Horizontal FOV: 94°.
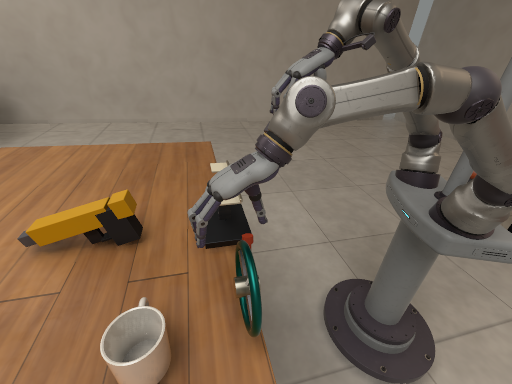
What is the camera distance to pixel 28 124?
4038mm

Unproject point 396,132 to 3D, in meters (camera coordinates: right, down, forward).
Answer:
(2.857, -1.210, 4.846)

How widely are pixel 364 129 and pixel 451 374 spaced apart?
4.567 metres

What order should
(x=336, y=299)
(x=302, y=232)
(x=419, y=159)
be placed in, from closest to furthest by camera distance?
1. (x=419, y=159)
2. (x=336, y=299)
3. (x=302, y=232)

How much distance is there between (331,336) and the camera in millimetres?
1219

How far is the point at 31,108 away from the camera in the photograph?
13.055 feet

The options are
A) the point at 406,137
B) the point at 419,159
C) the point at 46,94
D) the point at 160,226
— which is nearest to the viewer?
the point at 160,226

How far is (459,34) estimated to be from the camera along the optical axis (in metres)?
4.372

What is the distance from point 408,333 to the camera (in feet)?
3.694

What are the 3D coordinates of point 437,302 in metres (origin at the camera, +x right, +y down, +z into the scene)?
(1.099, 0.669, 1.443)

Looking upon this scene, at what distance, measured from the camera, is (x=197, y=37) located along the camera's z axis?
13.289ft

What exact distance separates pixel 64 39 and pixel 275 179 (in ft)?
12.965

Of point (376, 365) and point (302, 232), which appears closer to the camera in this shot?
point (376, 365)

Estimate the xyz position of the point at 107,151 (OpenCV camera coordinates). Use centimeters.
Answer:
(-73.0, -19.9, 117.2)

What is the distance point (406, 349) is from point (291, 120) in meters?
1.363

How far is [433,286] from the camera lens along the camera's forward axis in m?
1.545

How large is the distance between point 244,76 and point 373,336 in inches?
178.38

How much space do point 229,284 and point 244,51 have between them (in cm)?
468.9

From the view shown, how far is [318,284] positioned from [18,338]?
55.16 inches

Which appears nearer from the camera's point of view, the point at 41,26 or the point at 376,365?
the point at 376,365

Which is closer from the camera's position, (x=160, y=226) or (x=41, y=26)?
(x=160, y=226)

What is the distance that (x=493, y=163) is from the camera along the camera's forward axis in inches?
19.95

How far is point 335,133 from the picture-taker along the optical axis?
4.546 metres
